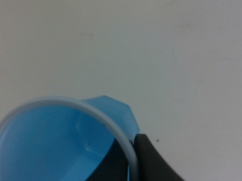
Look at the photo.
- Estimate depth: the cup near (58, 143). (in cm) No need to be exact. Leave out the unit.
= 17
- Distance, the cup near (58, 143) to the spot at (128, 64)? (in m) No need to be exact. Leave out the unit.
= 0.14
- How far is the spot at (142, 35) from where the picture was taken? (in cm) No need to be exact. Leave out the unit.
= 27
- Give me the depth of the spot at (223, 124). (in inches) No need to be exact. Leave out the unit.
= 10
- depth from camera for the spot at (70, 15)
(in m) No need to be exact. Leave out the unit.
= 0.28
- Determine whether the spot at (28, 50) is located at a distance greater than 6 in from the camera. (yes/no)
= Yes.
